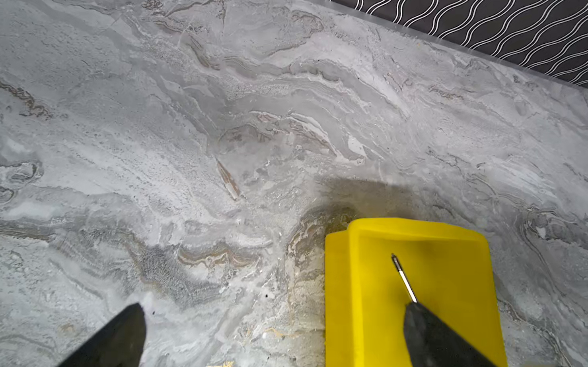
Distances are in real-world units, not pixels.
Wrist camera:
(1) Please give distance of point (115, 190) from point (137, 246). Reply in plain English.
Solution: The actual distance between point (115, 190) and point (137, 246) is close to 6.0 centimetres.
(2) Give me the depth of point (115, 190). Reply in plain English.
Solution: Seen from the camera, point (115, 190) lies at a depth of 26.8 centimetres.
(3) how far point (539, 248) from point (15, 363)
Reply in plain English.
Solution: The real-world distance between point (539, 248) and point (15, 363) is approximately 67.8 centimetres.
